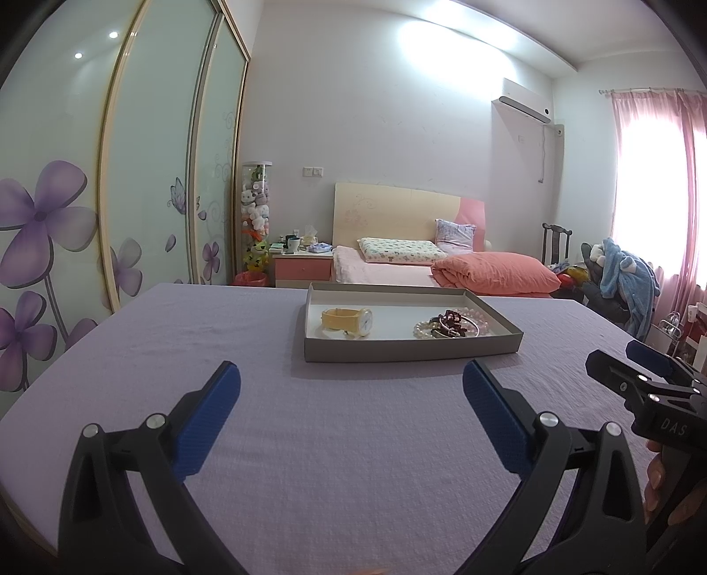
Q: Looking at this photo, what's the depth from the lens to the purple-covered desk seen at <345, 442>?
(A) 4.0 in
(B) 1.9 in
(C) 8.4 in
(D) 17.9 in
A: C
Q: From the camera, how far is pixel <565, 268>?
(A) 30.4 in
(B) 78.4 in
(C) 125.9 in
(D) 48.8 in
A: B
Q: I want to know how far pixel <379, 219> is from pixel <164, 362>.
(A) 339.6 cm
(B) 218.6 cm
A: B
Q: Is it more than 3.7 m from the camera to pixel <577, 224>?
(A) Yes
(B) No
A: B
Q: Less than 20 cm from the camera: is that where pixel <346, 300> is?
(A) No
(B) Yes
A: A
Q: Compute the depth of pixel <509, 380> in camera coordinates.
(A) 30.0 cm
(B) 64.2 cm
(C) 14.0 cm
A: A
